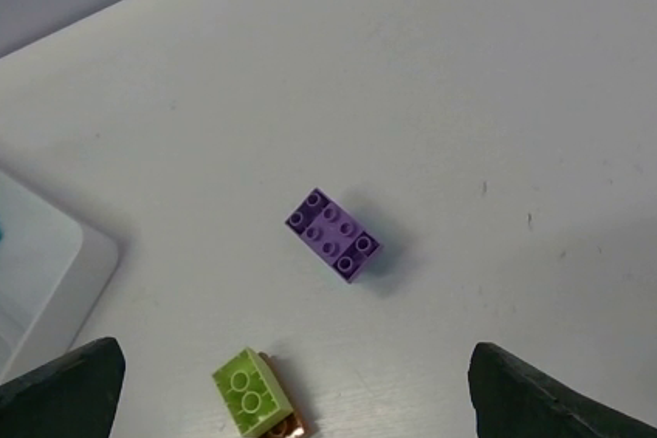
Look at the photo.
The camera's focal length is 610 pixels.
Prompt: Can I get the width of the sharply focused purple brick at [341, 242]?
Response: 0.030 meters

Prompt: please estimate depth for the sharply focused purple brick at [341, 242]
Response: 0.374 meters

